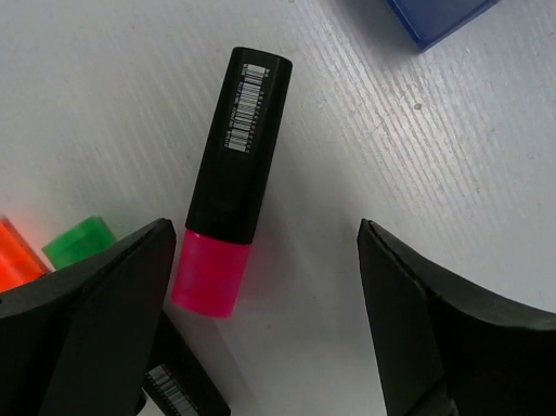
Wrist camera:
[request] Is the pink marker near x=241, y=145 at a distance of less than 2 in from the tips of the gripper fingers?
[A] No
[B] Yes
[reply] B
